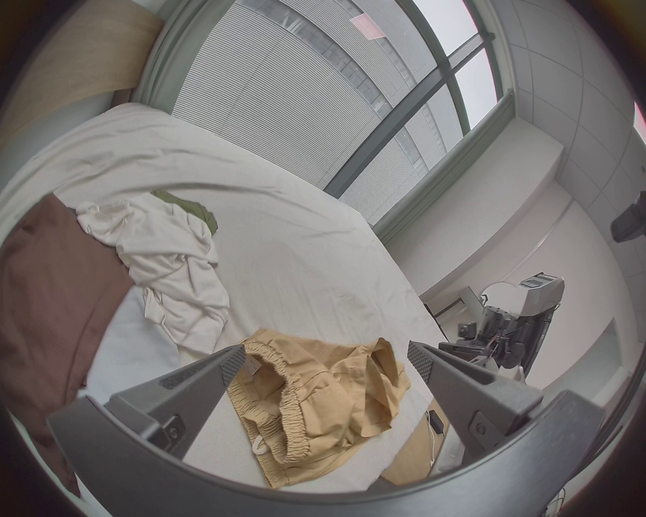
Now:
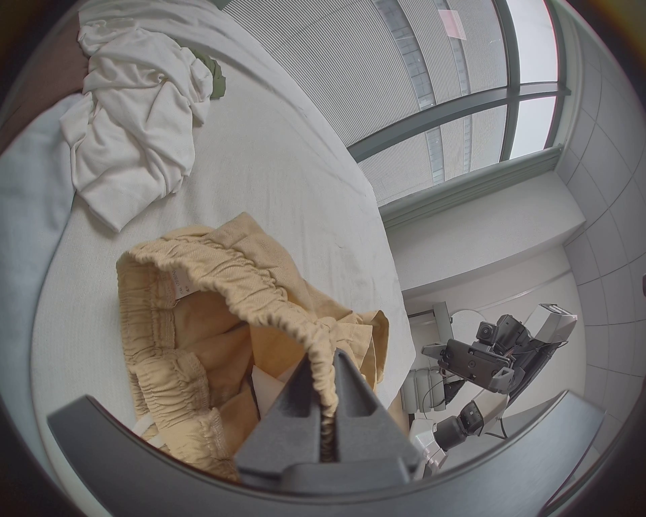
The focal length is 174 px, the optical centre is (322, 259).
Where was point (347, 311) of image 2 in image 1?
[353, 348]
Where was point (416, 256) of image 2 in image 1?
[424, 255]
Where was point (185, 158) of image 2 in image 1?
[224, 299]
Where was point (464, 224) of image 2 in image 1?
[457, 207]
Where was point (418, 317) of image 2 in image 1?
[449, 310]
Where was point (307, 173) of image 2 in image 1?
[297, 251]
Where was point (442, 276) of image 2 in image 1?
[456, 264]
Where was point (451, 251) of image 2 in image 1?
[454, 238]
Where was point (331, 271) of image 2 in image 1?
[339, 319]
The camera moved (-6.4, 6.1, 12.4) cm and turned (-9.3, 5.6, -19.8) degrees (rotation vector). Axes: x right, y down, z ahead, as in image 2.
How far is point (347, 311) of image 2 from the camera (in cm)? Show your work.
Same point in image 1: (353, 348)
Lens distortion: too large to triangulate
Depth ~ 24.0 cm
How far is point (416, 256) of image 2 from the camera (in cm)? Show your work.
Same point in image 1: (424, 255)
Lens distortion: too large to triangulate
Depth ~ 187.2 cm
